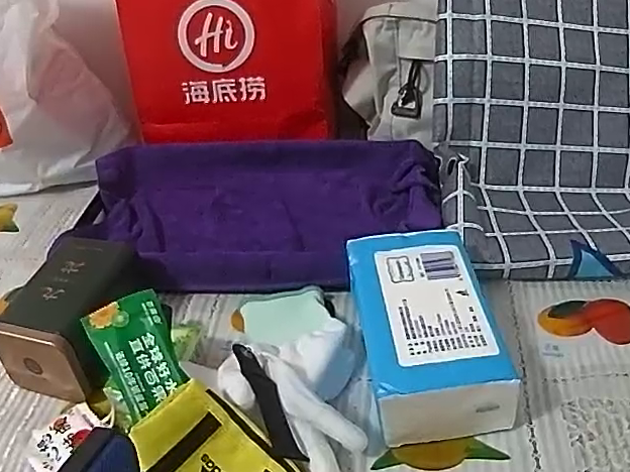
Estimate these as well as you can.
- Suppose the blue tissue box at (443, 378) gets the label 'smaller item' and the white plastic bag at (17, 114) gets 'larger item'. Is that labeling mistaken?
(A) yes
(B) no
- (B) no
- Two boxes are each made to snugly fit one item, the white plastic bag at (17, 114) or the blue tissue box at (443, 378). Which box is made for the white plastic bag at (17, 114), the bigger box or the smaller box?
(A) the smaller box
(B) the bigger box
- (B) the bigger box
